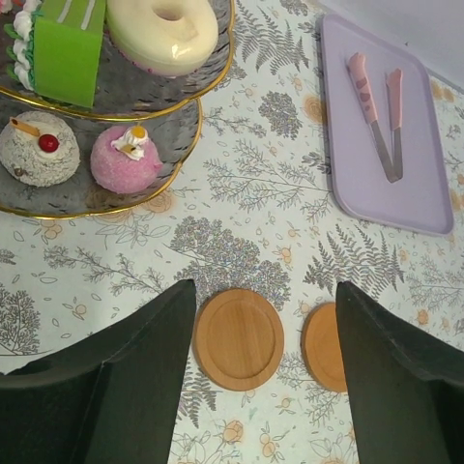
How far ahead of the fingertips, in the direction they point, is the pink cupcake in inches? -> 6.6 in
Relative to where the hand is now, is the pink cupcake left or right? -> left
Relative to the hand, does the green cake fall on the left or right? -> left
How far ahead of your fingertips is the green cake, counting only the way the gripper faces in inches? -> 4.7 in
